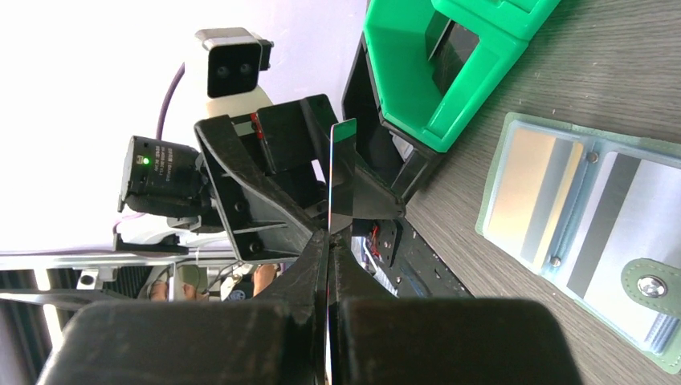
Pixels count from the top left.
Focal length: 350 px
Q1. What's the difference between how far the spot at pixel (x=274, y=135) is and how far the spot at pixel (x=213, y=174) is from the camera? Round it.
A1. 3 centimetres

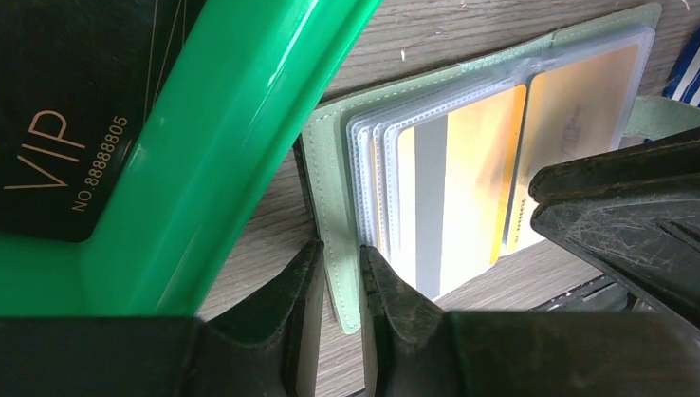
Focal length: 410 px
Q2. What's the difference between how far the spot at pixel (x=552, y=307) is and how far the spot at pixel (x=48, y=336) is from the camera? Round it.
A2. 24 centimetres

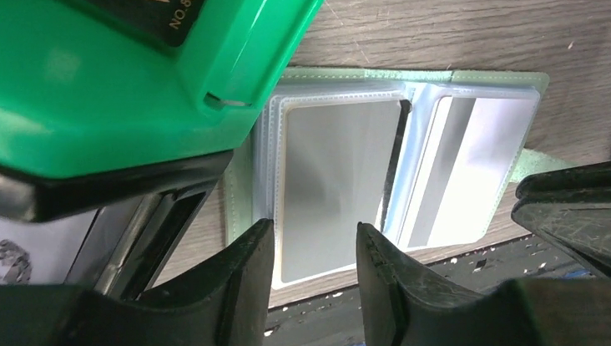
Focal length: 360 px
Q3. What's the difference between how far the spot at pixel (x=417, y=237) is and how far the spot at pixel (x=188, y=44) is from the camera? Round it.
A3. 8 centimetres

